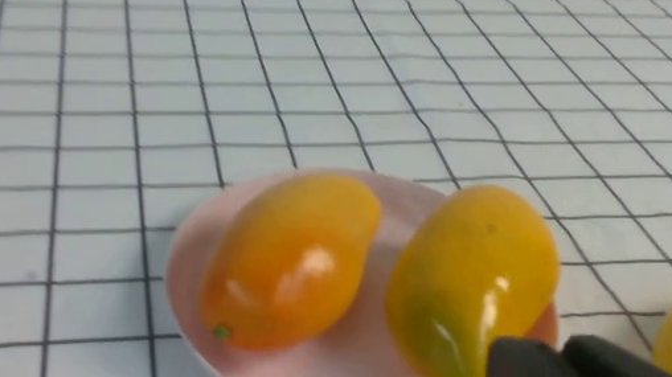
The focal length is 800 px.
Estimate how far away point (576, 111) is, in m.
0.54
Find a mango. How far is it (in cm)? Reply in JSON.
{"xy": [286, 263], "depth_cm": 33.6}
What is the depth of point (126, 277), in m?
0.41
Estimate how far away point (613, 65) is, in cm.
59.7
